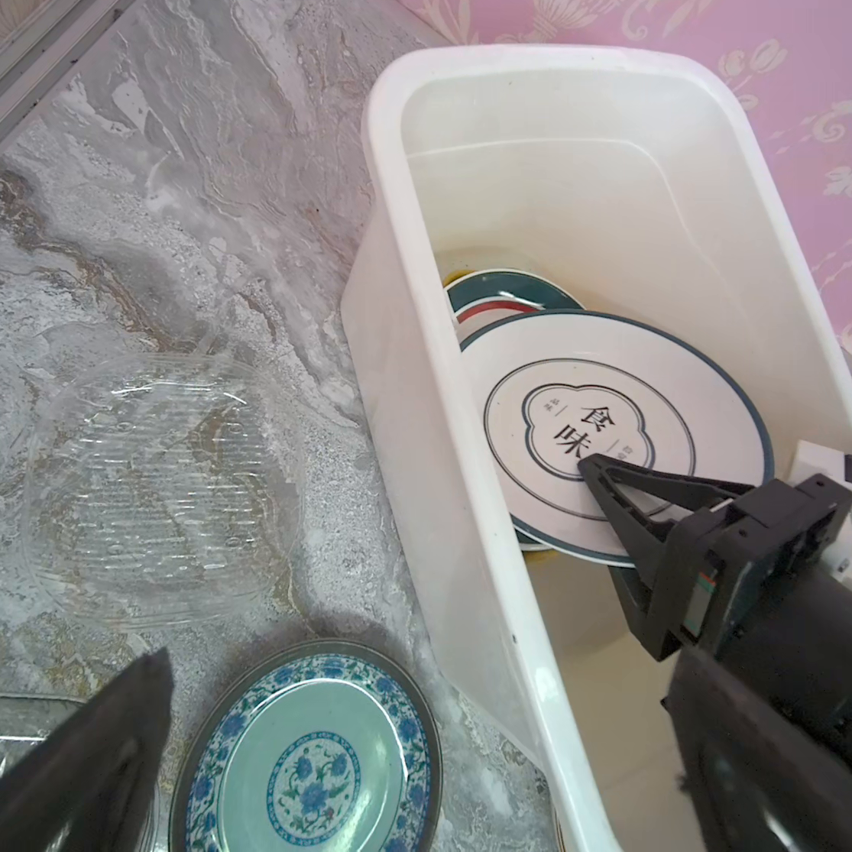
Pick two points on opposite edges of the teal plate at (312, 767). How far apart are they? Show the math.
True size ≈ 14.2 cm
Edge pixels: (192, 746), (438, 746)
Size in pixels = 438 - 192 = 246 px
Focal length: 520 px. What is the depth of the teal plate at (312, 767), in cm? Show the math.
Depth = focal length · true size / size in pixels = 520 · 14.2 / 246 = 30.0 cm
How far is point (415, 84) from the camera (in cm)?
21.6
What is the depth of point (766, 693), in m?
0.18
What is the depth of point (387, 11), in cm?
45.7
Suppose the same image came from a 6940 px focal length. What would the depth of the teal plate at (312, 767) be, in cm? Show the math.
Depth = focal length · true size / size in pixels = 6940 · 14.2 / 246 = 400.6 cm
